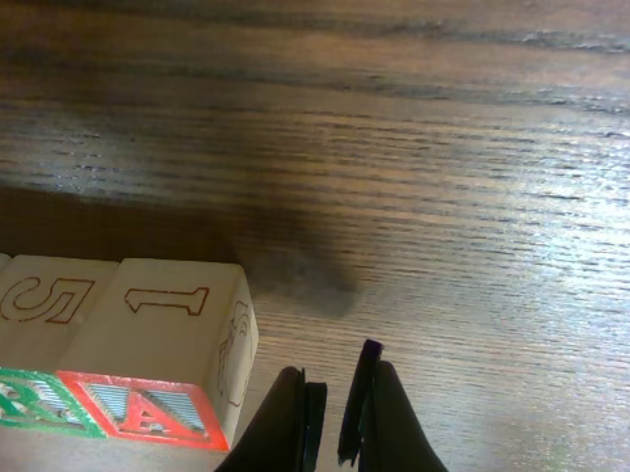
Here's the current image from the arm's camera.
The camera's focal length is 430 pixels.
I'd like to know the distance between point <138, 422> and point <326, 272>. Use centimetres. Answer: About 5.1 cm.
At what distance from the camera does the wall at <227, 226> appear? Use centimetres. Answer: Not in the image.
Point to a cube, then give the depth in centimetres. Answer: <176, 354>, 7.9 cm
